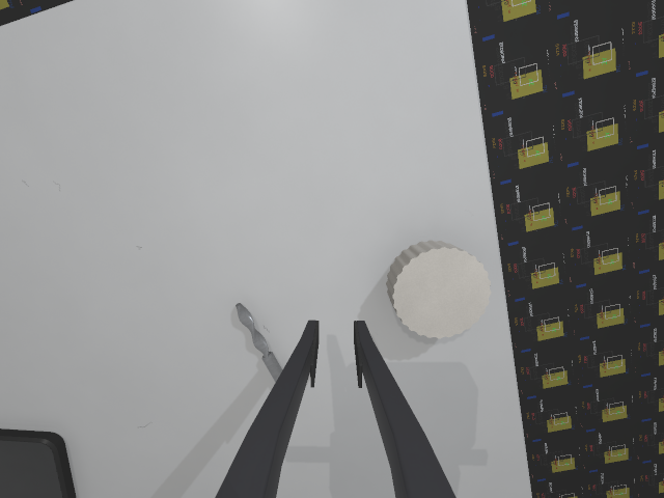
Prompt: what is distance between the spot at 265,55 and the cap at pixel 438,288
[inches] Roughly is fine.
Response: around 6 inches

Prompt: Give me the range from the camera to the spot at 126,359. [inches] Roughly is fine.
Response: around 7 inches

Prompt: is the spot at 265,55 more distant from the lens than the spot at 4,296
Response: no

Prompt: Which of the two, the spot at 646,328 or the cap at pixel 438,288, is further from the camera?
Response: the spot at 646,328

